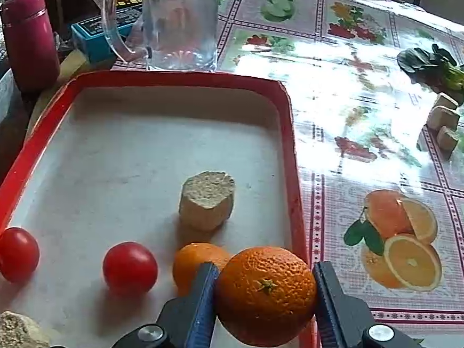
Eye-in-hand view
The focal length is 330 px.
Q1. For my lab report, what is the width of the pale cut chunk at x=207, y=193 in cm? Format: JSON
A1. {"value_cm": 3.3}

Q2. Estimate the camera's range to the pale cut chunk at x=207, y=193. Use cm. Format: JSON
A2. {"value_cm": 19.9}

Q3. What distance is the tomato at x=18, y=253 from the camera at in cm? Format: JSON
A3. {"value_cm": 15.4}

